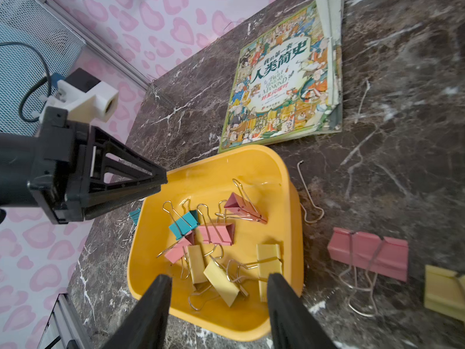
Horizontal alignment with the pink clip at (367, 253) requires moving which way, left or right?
Right.
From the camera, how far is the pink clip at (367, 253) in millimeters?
About 155 millimetres.
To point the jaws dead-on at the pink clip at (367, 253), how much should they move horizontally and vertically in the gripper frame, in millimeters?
Right by 119 millimetres and down by 34 millimetres.
